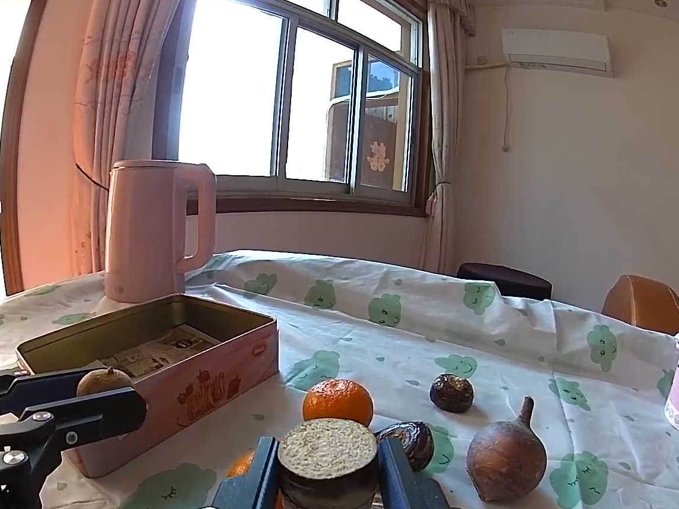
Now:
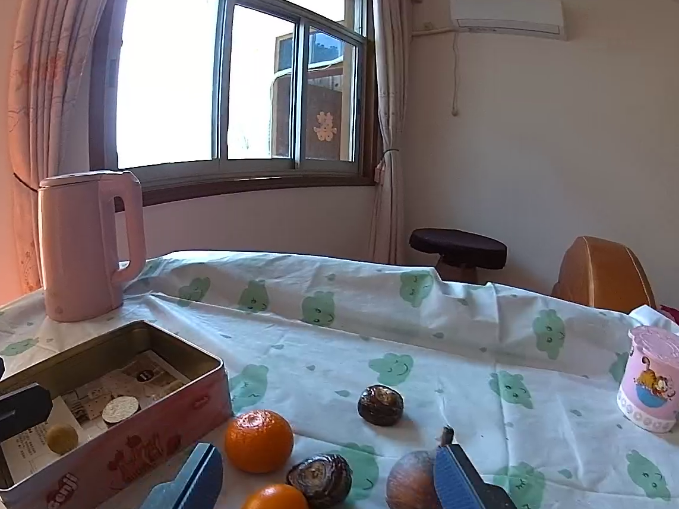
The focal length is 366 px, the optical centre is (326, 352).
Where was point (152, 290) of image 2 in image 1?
[217, 282]
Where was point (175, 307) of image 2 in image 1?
[240, 298]
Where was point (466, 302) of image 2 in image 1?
[526, 313]
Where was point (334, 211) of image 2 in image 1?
[385, 239]
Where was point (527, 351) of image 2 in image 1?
[582, 362]
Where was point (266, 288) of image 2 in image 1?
[333, 288]
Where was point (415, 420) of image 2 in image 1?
[483, 409]
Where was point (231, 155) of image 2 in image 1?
[289, 174]
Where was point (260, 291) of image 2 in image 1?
[327, 290]
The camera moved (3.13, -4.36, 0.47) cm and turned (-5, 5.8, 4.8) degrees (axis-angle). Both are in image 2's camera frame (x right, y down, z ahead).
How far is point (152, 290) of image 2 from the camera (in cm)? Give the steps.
Same point in image 1: (217, 282)
Lens distortion: too large to triangulate
Estimated depth: about 51.3 cm
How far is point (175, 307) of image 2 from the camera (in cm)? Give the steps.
Same point in image 1: (240, 298)
Lens distortion: too large to triangulate
Estimated depth: about 47.0 cm
